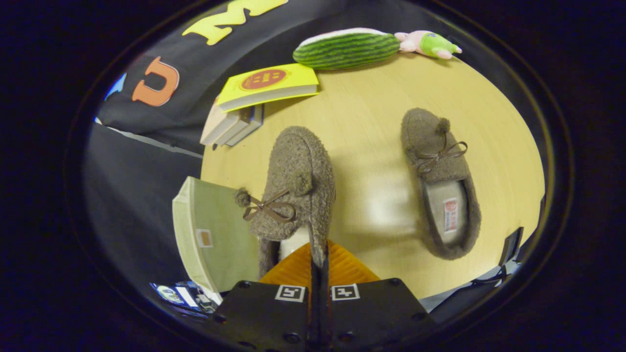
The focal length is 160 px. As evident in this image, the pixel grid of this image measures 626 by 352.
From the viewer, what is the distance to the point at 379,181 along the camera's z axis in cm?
24.4

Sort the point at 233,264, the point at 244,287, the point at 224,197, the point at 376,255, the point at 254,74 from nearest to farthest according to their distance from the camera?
1. the point at 244,287
2. the point at 376,255
3. the point at 233,264
4. the point at 224,197
5. the point at 254,74

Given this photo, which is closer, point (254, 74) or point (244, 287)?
point (244, 287)

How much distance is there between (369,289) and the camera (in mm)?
58

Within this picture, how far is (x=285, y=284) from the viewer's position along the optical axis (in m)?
0.07

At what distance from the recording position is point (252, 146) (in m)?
0.44

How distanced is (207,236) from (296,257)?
8.83 inches

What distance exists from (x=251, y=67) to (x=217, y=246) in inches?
27.37

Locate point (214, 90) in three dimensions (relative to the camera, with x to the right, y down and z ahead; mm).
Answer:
(-459, -449, 476)

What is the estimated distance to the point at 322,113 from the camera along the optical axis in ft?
1.13

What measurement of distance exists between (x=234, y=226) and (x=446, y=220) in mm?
382

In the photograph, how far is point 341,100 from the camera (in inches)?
12.97

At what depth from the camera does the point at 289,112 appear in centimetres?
40.2

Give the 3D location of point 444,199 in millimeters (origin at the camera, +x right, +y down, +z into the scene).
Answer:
(171, 32, 158)

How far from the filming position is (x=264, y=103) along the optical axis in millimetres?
475

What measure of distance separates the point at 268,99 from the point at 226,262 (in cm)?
44.3

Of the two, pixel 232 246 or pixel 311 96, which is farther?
pixel 311 96
